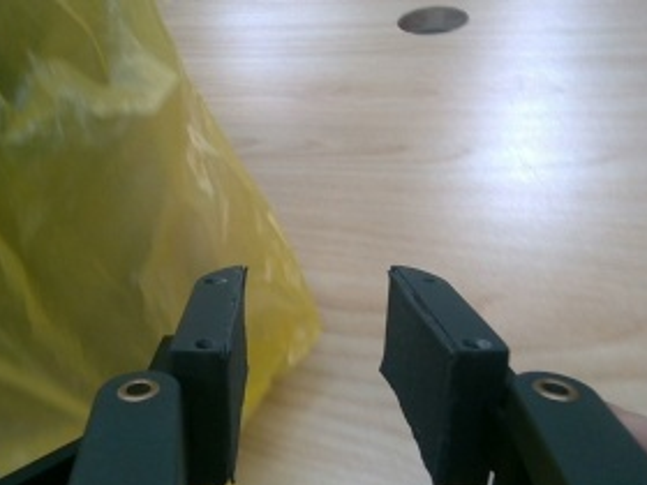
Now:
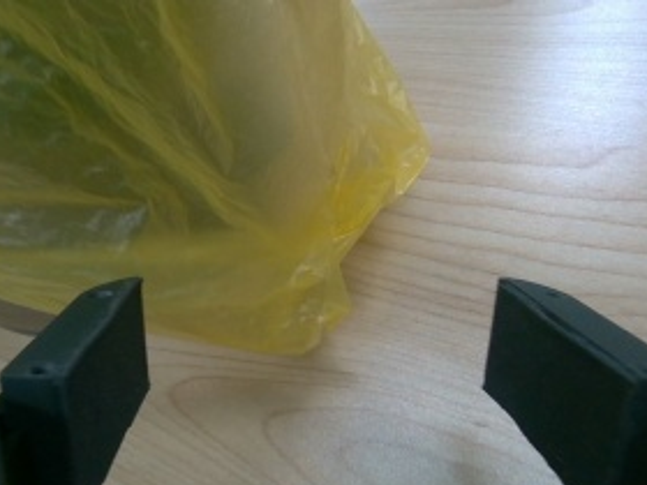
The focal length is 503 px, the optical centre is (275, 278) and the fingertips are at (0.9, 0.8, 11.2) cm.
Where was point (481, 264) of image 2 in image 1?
[382, 421]
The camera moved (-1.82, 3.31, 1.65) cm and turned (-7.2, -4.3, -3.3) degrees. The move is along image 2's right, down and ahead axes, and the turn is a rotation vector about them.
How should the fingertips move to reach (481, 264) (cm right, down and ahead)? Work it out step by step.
Match in image 1: (382, 421)
Lens distortion: small
Corrected for the turn = (382, 421) rotated by (7.2, 4.3, 3.3) degrees = (412, 364)
Parallax in y = 364 − 264 = 100 px
Pixels from centre = 364 − 278 = 86 px
Depth = (focal length × move down − pixels from centre × move ahead) / parallax = (503 × 3.31 − 86 × 1.65) / 100 = (1664.93 − 141.9) / 100 = 1523.03 / 100 = 15.2 cm
Right of the camera = (x − centre x) × depth / focal length = (481 − 275) × 15.2 / 503 = 6.2 cm
Down from the camera = (y − centre y) × depth / focal length = (264 − 278) × 15.2 / 503 = -0.4 cm
From the fingertips = (right, down, depth) − fingertips = (6.2, -0.4, 15.2) − (0.9, 0.8, 11.2) = (5.3, -1.2, 4.0) cm
Would closing now pinch that exact spot? no
